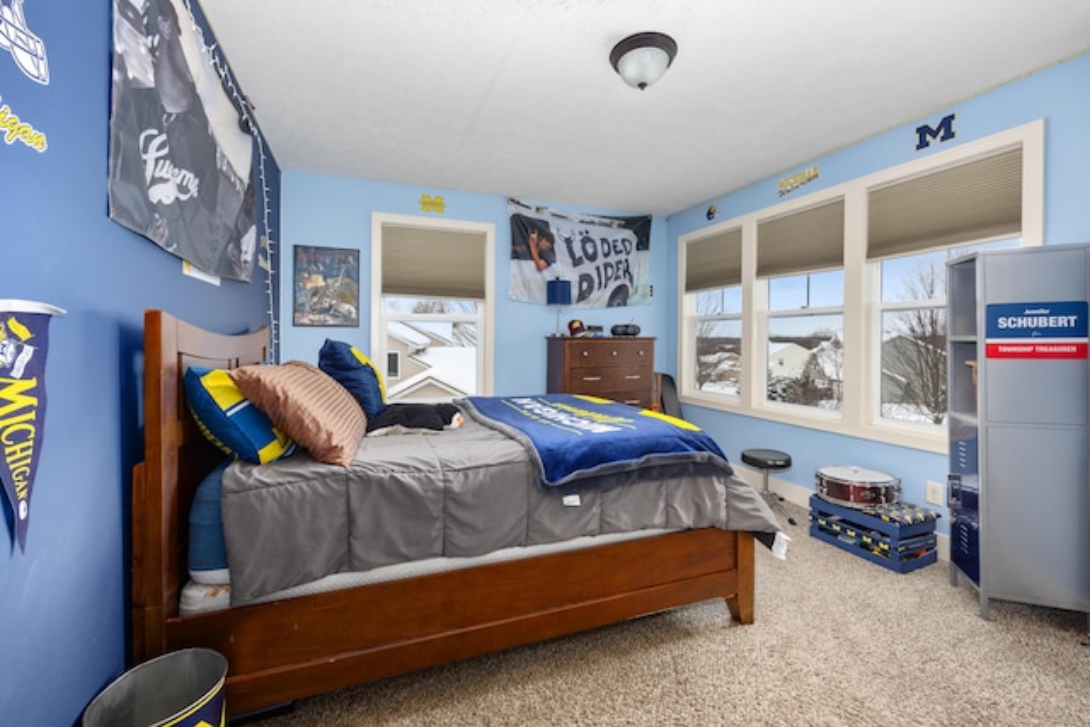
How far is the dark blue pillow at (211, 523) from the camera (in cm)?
138.1
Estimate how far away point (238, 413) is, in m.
1.479
